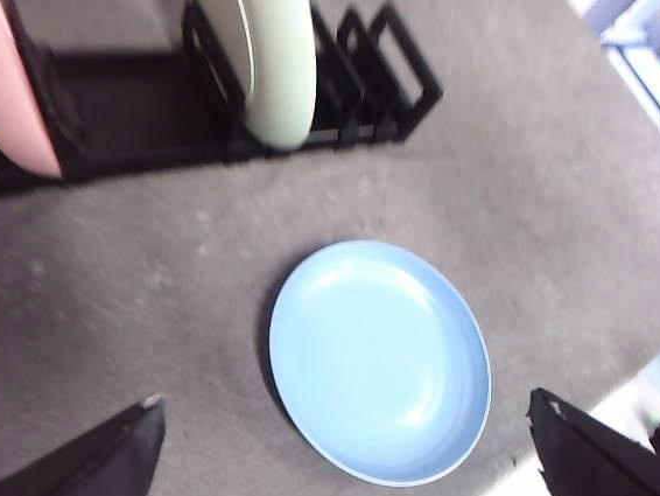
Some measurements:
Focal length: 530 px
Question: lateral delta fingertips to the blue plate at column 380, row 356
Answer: 0.026 m to the right

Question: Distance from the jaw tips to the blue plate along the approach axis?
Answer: ~0.291 m

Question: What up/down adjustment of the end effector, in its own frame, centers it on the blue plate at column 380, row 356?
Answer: 0.145 m down

